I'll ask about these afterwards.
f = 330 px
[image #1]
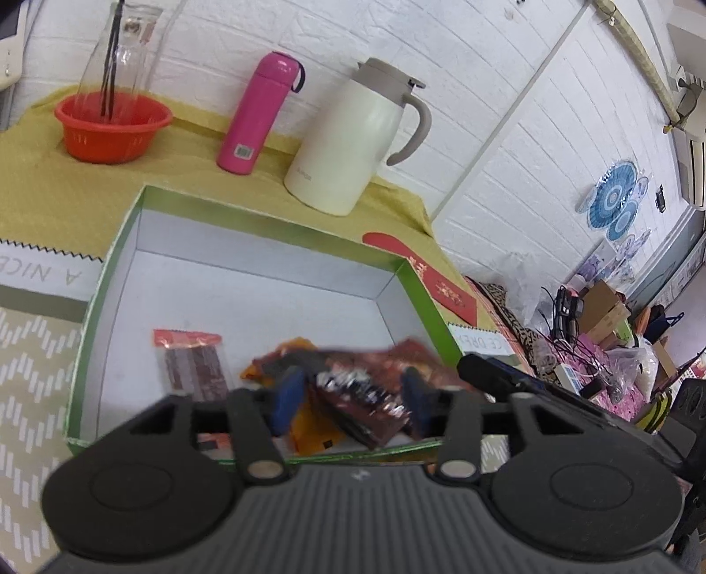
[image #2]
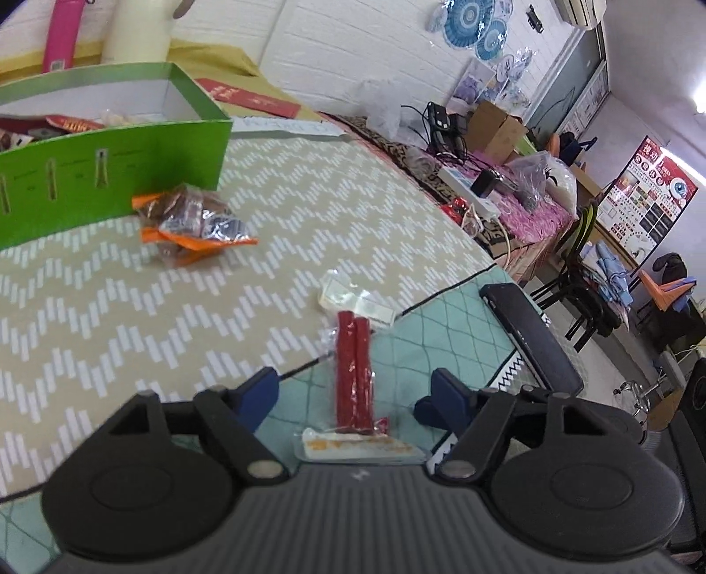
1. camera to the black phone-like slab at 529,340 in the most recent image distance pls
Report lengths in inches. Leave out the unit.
11.2
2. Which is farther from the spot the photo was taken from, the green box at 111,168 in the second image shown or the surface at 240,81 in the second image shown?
surface at 240,81 in the second image shown
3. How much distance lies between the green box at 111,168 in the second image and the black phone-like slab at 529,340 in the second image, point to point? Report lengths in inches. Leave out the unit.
14.4
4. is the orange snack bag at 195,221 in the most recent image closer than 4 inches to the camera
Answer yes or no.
No
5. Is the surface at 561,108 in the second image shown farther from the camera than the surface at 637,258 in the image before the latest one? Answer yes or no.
Yes
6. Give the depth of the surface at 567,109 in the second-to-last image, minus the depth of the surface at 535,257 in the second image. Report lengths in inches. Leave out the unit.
-22.4
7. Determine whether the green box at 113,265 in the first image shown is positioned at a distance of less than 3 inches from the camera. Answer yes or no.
No
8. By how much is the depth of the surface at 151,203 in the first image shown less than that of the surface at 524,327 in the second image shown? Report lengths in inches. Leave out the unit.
2.8
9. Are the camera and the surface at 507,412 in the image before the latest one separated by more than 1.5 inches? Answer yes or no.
Yes
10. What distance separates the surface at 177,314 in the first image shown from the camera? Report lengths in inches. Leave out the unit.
9.1
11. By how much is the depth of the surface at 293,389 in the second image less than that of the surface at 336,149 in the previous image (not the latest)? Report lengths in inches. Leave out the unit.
11.9
